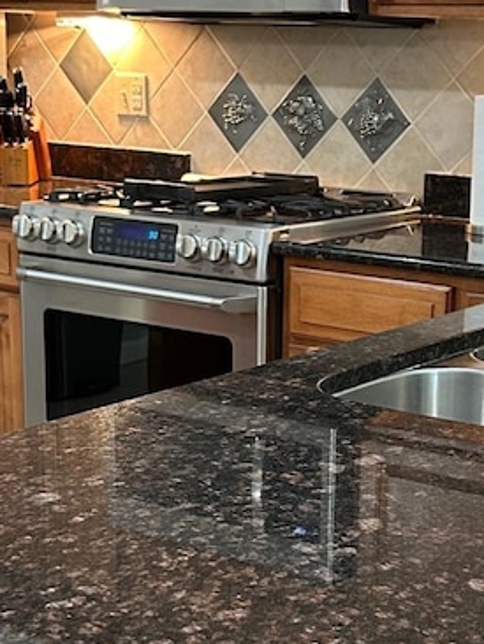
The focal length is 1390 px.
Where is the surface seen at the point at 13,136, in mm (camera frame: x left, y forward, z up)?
(644, 4010, 522)

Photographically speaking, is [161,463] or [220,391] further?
[220,391]

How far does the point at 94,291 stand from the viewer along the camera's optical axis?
3331 millimetres

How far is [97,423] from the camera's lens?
1.43 meters

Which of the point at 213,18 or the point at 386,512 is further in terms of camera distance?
the point at 213,18

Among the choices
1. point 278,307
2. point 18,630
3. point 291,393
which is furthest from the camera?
point 278,307

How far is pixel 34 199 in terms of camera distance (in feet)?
12.0

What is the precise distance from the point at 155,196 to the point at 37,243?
0.31 meters

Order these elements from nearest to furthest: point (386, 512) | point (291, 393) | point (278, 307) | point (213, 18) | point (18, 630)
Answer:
point (18, 630)
point (386, 512)
point (291, 393)
point (278, 307)
point (213, 18)

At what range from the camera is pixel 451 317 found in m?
2.03

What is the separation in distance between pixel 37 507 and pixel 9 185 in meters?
2.95

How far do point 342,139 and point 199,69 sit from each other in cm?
50

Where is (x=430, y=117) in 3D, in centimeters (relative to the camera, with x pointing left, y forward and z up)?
(-47, 350, 51)

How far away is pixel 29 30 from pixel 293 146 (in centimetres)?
99

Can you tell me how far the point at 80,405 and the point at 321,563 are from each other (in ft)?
8.16

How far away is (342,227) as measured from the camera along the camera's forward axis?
125 inches

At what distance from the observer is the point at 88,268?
3341mm

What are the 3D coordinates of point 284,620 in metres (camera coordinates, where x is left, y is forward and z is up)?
(-0.03, 0.90, -0.20)

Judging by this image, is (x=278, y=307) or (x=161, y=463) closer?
(x=161, y=463)

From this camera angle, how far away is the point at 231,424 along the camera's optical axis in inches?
55.8

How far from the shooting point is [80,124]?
4.20 meters

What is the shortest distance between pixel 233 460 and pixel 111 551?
0.27 meters

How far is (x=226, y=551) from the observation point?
104cm
